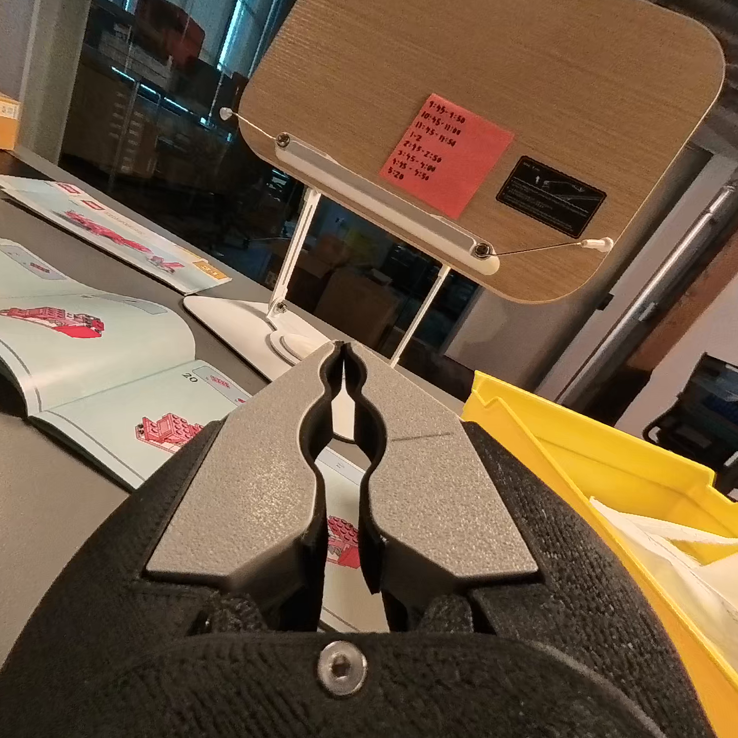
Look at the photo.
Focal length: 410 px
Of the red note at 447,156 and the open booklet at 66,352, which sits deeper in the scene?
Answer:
the red note
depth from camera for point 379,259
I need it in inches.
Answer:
164.6in
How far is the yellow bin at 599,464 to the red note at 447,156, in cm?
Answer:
26.4cm
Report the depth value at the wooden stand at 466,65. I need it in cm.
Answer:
34.8cm
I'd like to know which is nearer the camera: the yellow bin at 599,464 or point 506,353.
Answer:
the yellow bin at 599,464
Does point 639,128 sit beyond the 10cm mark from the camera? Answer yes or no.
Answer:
yes
